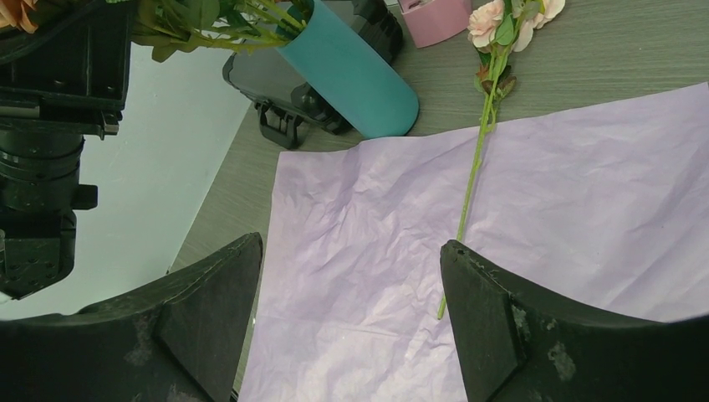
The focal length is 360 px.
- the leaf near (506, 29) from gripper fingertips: 42.5 cm
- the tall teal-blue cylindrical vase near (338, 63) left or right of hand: Left
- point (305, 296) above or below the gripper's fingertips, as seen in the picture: Below
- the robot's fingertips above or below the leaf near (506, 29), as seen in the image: Below
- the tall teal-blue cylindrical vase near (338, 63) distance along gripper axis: 31.7 cm
